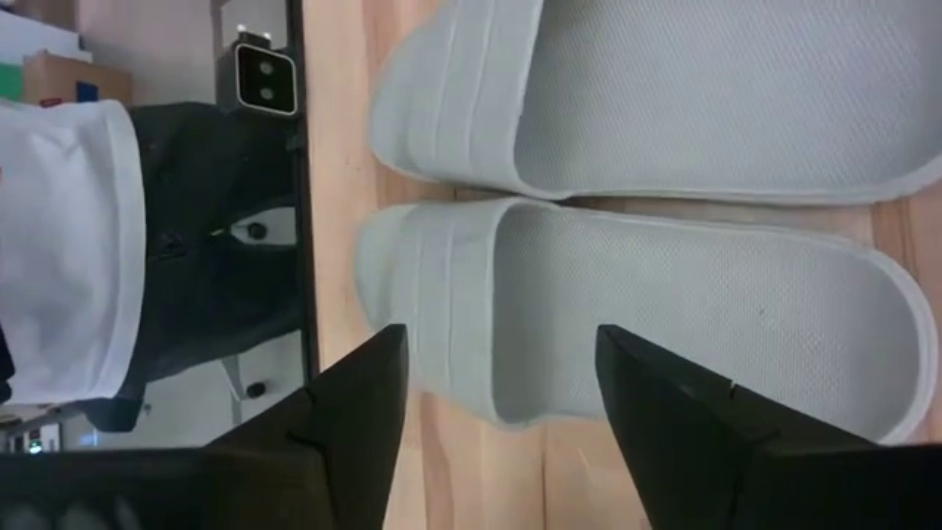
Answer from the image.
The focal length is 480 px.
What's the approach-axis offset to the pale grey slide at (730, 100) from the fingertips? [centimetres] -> Roughly 9.2 centimetres.
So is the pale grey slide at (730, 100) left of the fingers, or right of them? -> That's right.
